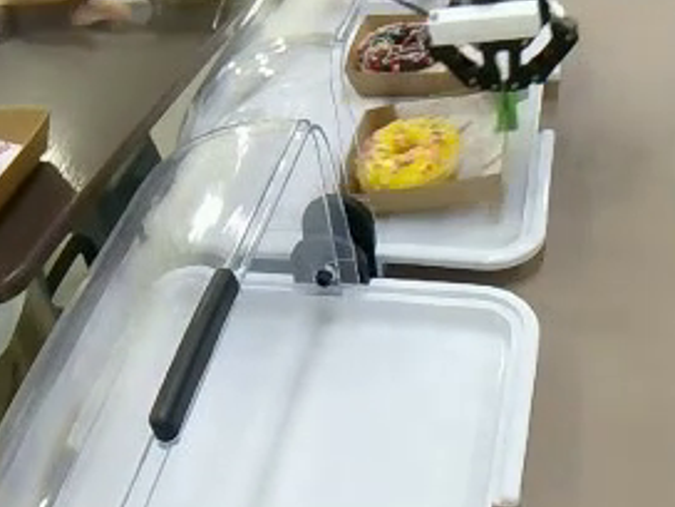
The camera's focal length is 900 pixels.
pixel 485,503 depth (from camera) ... 0.51 meters
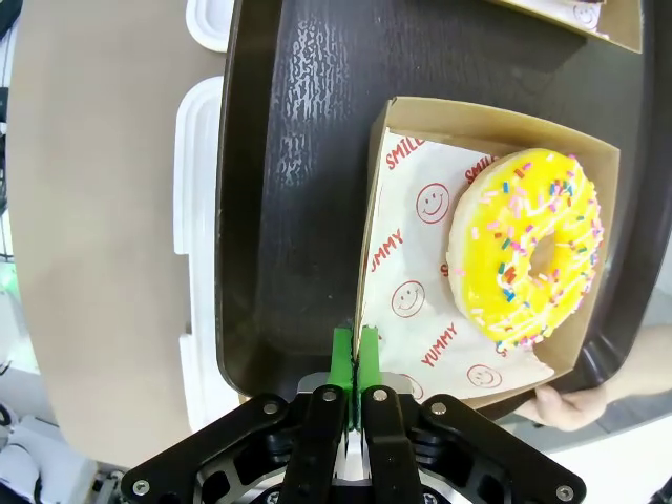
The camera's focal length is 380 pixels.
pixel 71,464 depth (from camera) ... 1.33 meters
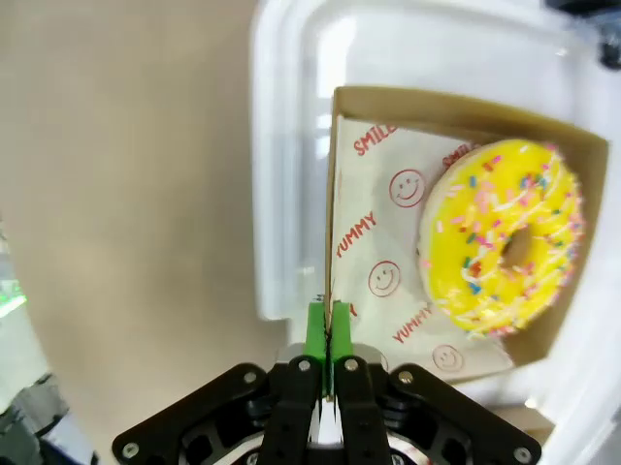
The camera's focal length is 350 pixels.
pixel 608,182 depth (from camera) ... 0.15 meters
